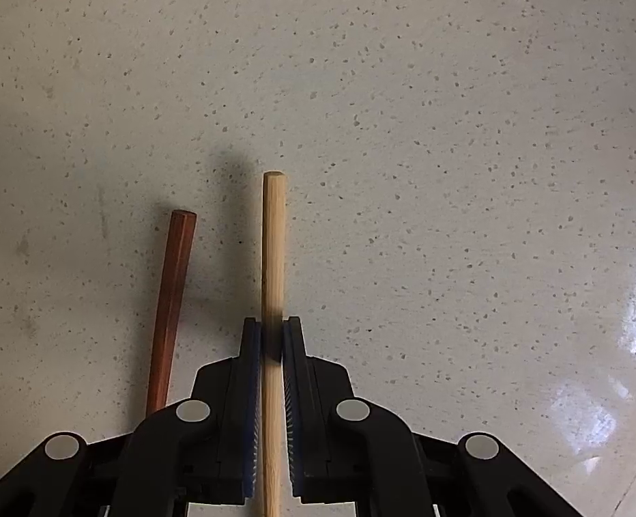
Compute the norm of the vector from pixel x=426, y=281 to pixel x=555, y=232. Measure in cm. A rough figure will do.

About 5 cm

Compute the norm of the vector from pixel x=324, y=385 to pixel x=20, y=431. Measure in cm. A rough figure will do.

About 17 cm

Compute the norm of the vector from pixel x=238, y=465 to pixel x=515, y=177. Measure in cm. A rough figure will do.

About 12 cm

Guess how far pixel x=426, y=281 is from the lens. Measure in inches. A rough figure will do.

About 5 in

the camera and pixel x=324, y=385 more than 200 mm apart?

No

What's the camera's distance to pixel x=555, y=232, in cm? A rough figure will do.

About 13 cm

